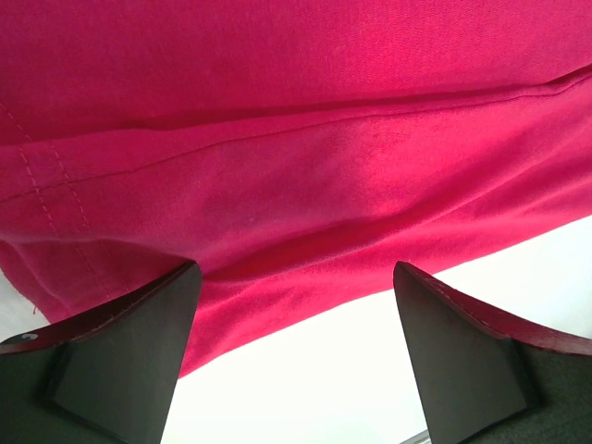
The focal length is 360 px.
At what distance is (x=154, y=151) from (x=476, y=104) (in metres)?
0.114

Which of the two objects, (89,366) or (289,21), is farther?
(289,21)

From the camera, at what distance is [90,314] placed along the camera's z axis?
0.090 meters

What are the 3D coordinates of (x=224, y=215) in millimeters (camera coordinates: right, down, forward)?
(-23, -4, 114)

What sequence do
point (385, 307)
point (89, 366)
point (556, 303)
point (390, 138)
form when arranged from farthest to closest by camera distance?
1. point (556, 303)
2. point (385, 307)
3. point (390, 138)
4. point (89, 366)

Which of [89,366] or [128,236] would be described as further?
[128,236]

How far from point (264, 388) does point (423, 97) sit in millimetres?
192

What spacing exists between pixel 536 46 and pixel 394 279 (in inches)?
4.12

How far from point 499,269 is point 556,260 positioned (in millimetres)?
66

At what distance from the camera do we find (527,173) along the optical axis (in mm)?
179

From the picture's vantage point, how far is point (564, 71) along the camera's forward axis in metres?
0.146

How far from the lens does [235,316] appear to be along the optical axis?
0.508 feet

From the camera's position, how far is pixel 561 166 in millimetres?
190

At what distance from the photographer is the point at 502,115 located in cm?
14.3

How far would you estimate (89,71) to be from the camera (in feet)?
0.271

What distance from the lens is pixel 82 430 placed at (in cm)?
7.4

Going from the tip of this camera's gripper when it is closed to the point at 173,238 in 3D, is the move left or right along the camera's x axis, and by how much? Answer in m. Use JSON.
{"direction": "left", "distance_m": 0.035}

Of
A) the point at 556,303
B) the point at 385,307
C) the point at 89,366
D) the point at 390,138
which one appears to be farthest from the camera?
the point at 556,303

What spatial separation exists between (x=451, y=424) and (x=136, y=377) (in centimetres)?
8.3

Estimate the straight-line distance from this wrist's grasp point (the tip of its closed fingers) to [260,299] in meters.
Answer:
0.021

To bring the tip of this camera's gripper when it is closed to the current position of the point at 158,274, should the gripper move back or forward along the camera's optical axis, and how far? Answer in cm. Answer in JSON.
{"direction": "back", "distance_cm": 2.9}

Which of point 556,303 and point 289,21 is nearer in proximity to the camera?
point 289,21

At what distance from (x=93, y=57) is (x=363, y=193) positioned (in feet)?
0.311

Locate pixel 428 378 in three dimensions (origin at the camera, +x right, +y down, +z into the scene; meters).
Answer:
(0.040, 0.046, 0.110)

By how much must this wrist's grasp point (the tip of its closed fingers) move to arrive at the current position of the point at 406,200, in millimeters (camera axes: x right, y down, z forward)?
(48, -29, 4)

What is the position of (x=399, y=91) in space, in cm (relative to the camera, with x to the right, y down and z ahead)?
(3.4, -4.6, 12.3)

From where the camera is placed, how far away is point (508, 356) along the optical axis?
0.068m
